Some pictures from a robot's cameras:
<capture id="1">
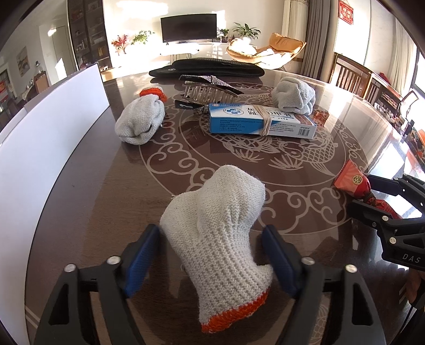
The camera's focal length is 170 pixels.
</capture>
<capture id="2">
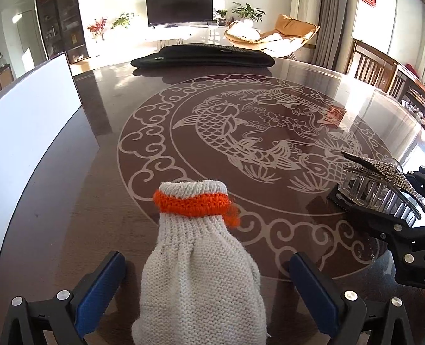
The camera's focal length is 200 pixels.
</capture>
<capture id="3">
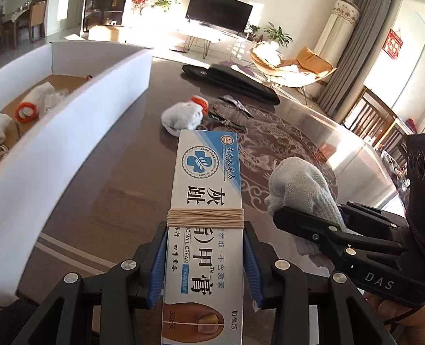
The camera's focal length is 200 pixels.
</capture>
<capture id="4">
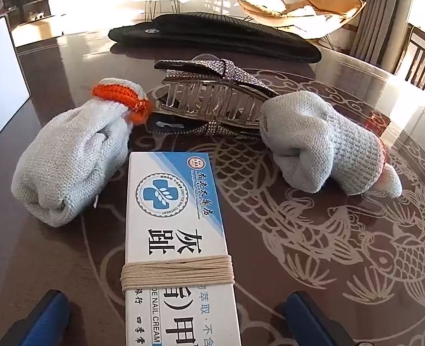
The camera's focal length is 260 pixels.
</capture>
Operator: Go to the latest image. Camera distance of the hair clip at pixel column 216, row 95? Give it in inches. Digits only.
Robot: 6.2
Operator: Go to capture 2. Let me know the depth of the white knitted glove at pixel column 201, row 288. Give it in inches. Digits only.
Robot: 2.5
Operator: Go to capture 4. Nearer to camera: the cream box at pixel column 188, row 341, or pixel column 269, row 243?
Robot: cream box at pixel column 188, row 341
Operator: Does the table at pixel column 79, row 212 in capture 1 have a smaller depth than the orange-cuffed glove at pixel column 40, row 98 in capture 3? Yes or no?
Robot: Yes
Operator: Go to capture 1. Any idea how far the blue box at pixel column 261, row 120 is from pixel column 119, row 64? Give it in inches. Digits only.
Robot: 123.1
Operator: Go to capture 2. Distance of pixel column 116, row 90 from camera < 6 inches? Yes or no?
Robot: No
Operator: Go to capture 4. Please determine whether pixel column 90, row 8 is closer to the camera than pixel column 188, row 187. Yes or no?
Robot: No
